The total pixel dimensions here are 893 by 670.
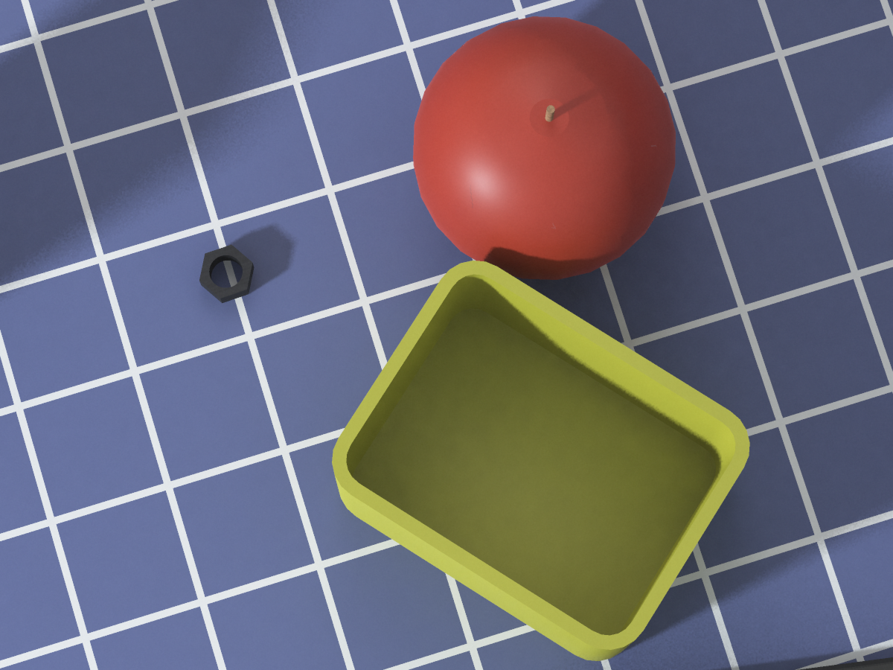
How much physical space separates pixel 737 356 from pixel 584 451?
0.06 meters

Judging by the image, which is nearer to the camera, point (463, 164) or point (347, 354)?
point (463, 164)

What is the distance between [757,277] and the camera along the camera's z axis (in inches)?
35.57

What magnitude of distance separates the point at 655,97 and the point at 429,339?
106 mm

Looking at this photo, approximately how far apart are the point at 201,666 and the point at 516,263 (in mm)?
167

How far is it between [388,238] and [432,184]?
0.187 ft

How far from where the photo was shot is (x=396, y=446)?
890mm

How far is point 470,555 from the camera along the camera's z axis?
2.710ft

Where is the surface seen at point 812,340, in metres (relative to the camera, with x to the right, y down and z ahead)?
(0.121, 0.002, 0.900)

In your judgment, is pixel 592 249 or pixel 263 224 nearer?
pixel 592 249

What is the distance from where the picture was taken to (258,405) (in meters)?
0.90

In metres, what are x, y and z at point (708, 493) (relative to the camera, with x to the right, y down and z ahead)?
(0.083, 0.050, 0.865)

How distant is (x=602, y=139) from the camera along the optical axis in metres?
0.83

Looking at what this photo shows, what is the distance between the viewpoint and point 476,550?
0.88 meters

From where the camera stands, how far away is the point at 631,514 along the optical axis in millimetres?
886

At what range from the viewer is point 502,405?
892 millimetres

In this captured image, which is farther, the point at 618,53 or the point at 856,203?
the point at 856,203
